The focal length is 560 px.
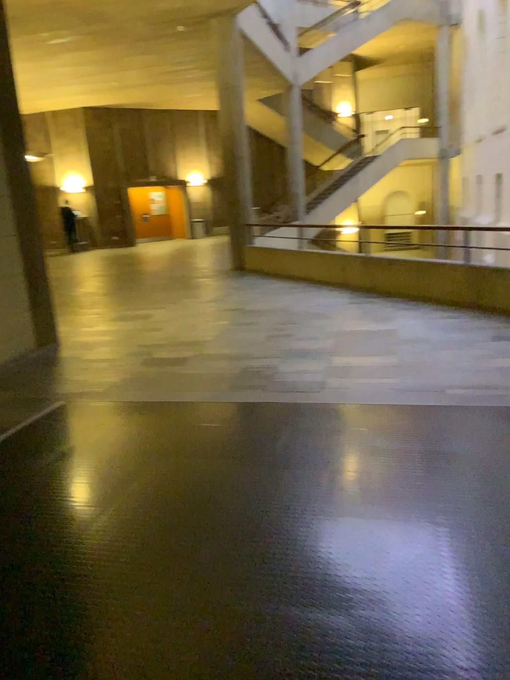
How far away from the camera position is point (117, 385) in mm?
4723

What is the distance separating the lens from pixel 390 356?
4.97 metres

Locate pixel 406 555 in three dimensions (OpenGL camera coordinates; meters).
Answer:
(0.58, -0.84, -2.13)

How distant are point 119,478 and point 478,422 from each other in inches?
85.3

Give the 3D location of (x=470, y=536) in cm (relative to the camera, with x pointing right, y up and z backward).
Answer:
(86, -81, -223)

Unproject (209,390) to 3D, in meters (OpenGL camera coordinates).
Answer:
(-0.35, -0.46, -4.49)

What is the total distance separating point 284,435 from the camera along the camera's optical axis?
11.3 ft

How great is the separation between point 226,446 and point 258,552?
115 centimetres

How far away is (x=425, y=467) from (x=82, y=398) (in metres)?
2.75

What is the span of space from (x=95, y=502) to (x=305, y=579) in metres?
1.15

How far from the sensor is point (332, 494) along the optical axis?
104 inches

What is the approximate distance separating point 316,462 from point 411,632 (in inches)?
51.3

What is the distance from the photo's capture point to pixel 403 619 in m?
1.80

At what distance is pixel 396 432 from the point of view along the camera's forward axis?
3.37 metres

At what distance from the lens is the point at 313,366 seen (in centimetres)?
488

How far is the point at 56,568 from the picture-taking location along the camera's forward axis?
2.18 m

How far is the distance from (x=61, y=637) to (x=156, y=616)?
0.30 m

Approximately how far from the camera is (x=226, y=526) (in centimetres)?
242
